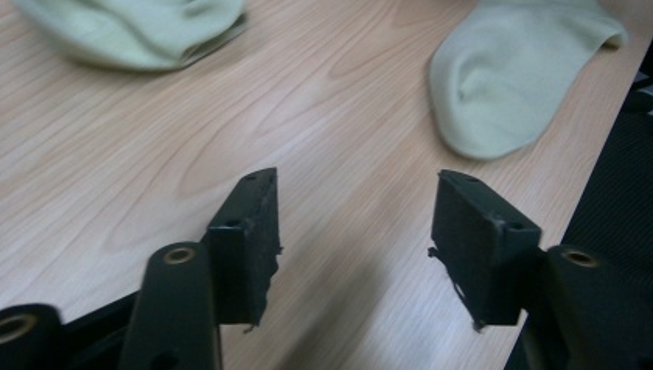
The camera's distance to the flat sock at (518, 72) is greater than its distance to the point at (297, 310) by 70 millimeters.
Looking at the point at (111, 171) and the point at (261, 299), the camera sits closer to the point at (261, 299).
Looking at the point at (580, 81) and the point at (288, 229), the one further back is the point at (580, 81).
The point at (429, 204) sits 140 millimeters from the camera.
The distance from the camera to the point at (355, 195) is 136 millimeters.
Between the flat sock at (518, 72) and the point at (261, 299), the distance is 180 millimeters.
